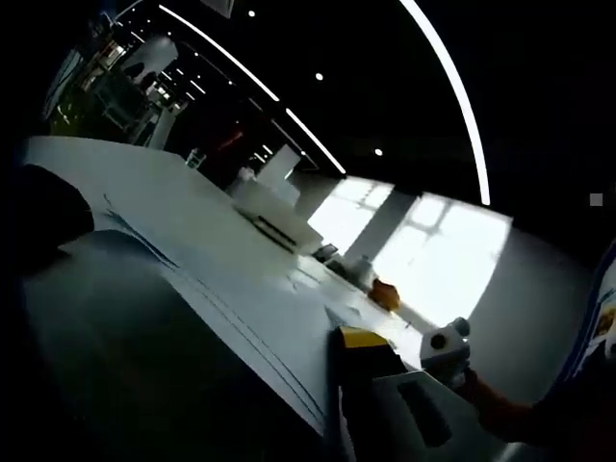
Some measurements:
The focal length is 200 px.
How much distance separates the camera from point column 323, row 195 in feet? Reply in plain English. About 16.7 ft.
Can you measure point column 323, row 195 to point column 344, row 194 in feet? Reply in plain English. The distance is about 2.3 ft.
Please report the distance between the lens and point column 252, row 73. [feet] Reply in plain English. It's roughly 9.0 ft from the lens.
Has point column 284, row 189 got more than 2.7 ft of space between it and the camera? Yes
